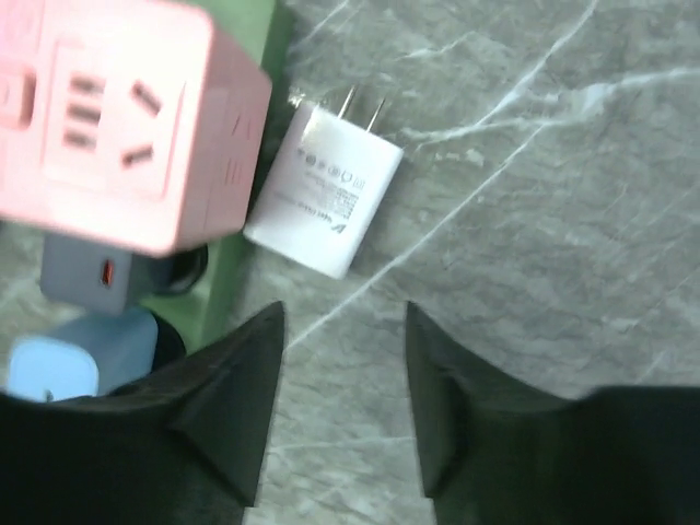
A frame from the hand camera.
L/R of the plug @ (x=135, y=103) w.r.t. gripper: left
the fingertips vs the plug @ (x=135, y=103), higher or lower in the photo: lower
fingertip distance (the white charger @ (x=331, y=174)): 5 cm
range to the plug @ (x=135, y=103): 10 cm
